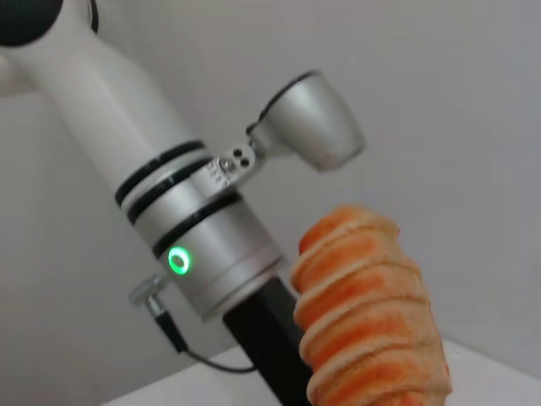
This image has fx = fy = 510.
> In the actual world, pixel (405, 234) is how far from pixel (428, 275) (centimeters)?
5.5 centimeters.
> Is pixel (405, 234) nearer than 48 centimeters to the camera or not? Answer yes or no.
No.
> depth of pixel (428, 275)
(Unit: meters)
0.619 meters.
